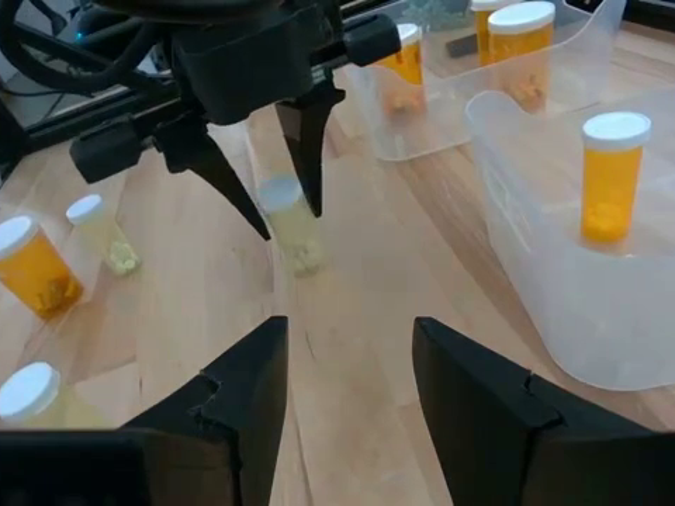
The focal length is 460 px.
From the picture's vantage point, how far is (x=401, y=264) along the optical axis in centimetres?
27.6

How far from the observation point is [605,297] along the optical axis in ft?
0.524

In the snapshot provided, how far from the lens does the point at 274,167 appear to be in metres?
0.415

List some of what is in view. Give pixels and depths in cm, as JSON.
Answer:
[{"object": "small pale bottle", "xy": [288, 224], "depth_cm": 26.5}]

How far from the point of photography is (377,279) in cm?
27.2

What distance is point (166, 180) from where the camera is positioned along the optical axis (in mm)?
456

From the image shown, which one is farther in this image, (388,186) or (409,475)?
(388,186)

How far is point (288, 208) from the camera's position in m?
0.257

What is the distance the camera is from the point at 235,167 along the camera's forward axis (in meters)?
0.437

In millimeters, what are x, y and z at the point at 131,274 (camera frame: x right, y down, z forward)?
(-160, 17, 345)

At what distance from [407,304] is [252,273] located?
11.1 centimetres

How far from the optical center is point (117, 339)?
0.956ft

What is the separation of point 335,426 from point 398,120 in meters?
0.225

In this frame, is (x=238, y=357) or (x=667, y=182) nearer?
(x=238, y=357)

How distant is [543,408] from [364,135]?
0.372 metres

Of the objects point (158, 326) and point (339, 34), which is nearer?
point (339, 34)

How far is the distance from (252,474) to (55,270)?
1.058 feet

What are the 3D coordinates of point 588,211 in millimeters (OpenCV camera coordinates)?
(131, -22, 244)
